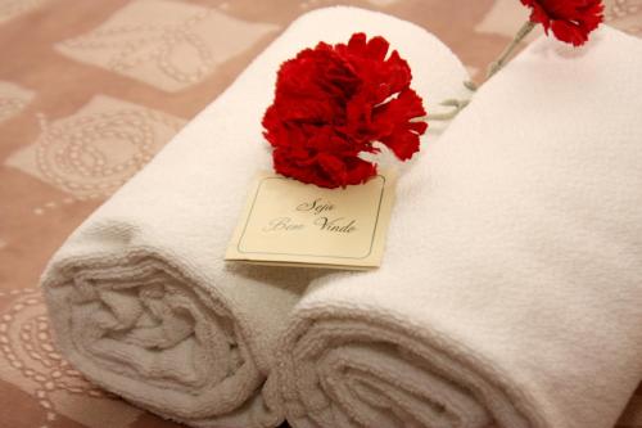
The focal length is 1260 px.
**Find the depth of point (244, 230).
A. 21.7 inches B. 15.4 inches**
A.

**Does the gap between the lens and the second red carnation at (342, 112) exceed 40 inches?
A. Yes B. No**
B.

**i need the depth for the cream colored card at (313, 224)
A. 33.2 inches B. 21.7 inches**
B.

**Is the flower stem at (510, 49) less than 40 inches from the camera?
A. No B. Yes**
B.

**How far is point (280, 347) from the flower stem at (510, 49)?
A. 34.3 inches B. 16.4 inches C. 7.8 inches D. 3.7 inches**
C.

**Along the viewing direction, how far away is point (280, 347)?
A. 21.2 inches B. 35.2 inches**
A.

